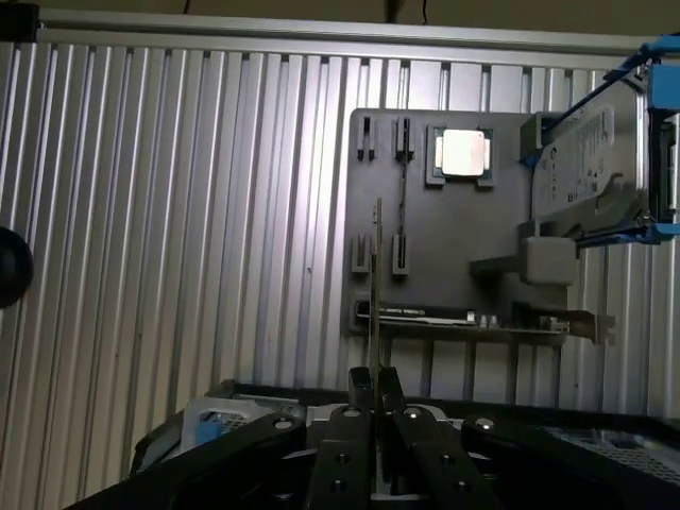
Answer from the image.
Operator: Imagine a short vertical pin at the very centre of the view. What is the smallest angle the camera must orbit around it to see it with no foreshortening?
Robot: 85°
